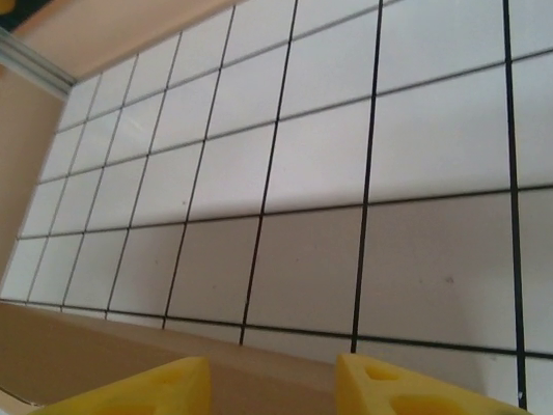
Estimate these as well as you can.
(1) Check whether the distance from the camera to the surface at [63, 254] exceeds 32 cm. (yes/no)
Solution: Yes.
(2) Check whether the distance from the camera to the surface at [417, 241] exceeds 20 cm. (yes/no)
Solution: Yes.
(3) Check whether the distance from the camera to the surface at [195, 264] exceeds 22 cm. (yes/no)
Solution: Yes.
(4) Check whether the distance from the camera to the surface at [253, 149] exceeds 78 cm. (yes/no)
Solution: No.
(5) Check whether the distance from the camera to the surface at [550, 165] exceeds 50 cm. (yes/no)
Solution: No.
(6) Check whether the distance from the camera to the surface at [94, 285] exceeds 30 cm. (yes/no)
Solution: Yes.
